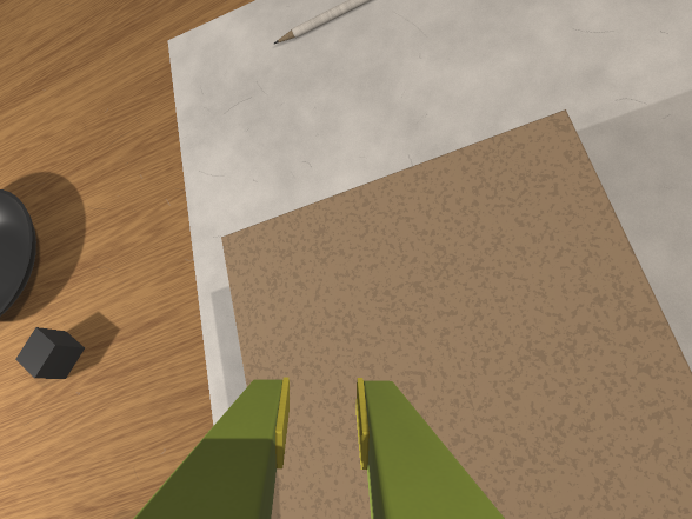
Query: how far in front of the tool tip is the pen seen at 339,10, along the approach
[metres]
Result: 0.342 metres
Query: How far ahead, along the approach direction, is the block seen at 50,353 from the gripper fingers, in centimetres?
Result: 23.6 centimetres
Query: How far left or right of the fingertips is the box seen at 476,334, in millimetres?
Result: right by 69 millimetres
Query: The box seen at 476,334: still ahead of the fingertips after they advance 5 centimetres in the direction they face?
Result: yes
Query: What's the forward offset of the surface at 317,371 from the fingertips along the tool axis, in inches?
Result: 4.9 inches
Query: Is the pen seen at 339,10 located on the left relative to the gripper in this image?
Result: no
